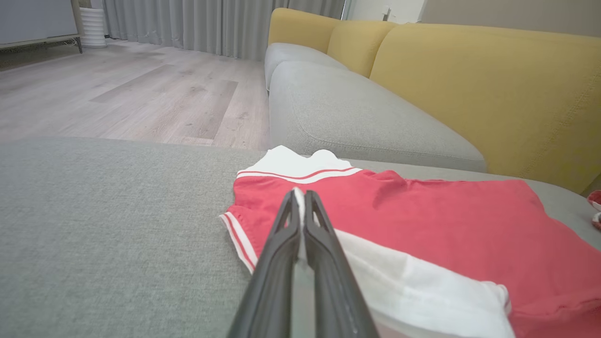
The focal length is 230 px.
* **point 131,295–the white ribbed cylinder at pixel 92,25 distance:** 3.3 meters
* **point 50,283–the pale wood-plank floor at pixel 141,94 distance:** 1.6 meters
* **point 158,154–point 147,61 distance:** 2.5 meters
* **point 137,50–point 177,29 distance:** 0.7 meters
